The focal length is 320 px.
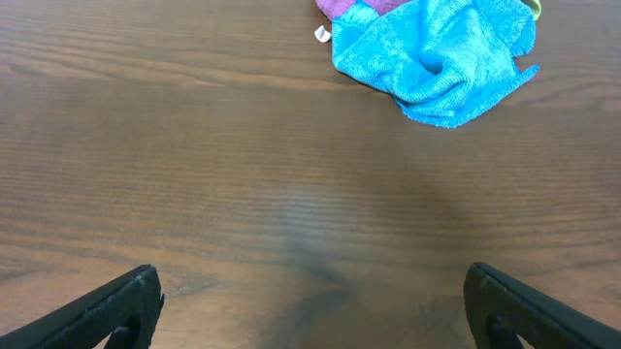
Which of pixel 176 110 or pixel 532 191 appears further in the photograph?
pixel 176 110

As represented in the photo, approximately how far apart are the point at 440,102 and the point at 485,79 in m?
0.054

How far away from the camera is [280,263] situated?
20.2cm

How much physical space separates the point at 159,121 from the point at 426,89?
22.4cm

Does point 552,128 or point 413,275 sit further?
point 552,128

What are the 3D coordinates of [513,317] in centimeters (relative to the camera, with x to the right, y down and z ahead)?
(4.8, 3.4, 7.2)

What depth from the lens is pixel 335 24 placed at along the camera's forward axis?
311 mm

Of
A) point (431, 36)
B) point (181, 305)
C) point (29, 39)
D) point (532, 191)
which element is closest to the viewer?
point (181, 305)

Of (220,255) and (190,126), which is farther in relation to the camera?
(190,126)

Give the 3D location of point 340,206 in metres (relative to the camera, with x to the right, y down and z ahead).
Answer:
(0.023, 0.024, 0.228)

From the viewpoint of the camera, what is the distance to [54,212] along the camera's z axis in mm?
215

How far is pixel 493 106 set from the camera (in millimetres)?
296

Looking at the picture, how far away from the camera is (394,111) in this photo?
0.286m

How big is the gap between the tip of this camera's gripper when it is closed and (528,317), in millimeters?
55

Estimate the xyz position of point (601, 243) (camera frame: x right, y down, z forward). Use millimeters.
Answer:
(207, 50, 220)

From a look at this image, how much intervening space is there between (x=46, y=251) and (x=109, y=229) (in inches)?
1.48

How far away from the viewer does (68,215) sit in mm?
214

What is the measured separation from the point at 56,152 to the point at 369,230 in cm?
24.6

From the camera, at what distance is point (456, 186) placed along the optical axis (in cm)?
24.2

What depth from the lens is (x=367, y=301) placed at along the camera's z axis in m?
0.191

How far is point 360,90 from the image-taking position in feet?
0.987

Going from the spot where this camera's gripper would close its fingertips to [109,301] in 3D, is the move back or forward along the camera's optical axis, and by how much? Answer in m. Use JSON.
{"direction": "back", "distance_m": 0.024}

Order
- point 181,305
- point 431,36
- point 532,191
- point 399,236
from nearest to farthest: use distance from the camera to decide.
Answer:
point 181,305
point 399,236
point 532,191
point 431,36

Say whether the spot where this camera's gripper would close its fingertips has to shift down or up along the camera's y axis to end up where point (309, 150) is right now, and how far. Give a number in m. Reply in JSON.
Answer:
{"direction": "up", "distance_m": 0.053}

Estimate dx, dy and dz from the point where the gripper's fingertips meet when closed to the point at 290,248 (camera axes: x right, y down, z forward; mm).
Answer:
(-11, 15, 113)

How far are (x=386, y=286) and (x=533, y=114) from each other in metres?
0.227
